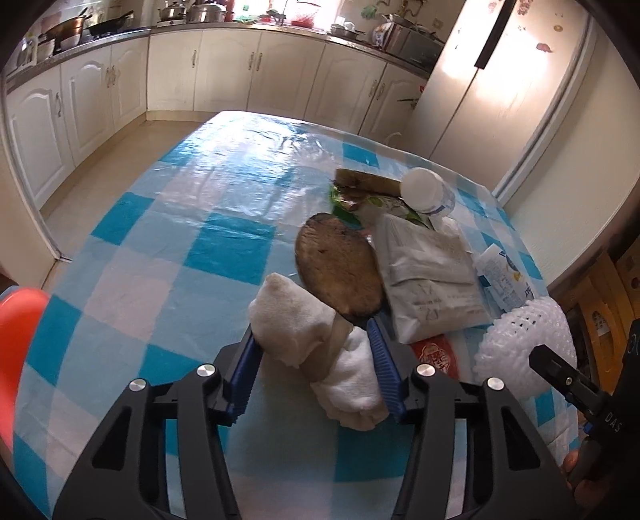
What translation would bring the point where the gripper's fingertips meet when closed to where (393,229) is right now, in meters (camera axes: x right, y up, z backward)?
(0.050, 0.055, -0.024)

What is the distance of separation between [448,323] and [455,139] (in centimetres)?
91.0

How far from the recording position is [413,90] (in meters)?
1.269

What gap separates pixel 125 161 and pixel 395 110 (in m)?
1.764

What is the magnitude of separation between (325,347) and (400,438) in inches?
3.17

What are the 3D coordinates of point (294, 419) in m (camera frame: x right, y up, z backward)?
(-0.012, -0.082, -0.108)

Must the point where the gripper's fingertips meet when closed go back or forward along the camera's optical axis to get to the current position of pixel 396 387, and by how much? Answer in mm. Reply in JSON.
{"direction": "back", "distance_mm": 57}

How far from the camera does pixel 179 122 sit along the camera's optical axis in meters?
1.407

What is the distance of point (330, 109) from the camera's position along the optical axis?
143.7 centimetres

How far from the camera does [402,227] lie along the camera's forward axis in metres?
0.161

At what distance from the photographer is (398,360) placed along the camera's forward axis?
0.273 feet

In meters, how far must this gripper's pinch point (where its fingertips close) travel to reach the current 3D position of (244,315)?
0.044

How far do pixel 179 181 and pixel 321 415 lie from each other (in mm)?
222

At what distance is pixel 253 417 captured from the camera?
103 millimetres

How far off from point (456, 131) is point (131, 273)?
3.432 feet

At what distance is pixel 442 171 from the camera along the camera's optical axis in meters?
0.383

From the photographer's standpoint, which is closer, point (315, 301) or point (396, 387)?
point (396, 387)

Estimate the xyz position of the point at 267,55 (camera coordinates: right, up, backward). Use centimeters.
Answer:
(-31.2, 129.2, -111.3)

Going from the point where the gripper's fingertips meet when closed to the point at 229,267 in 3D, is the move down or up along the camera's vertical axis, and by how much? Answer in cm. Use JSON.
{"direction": "up", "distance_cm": 3.1}

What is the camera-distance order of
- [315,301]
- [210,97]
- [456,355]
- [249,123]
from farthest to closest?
[210,97] > [249,123] > [456,355] > [315,301]

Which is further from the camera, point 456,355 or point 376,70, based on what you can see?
point 376,70

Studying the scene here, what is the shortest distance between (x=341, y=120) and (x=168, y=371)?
1759 millimetres

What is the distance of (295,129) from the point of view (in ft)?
1.082

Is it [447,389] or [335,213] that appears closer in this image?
[447,389]

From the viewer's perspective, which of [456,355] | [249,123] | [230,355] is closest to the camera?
[230,355]

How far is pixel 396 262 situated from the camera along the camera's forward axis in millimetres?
147

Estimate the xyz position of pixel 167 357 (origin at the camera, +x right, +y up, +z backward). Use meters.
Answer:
(-0.081, -0.053, -0.108)
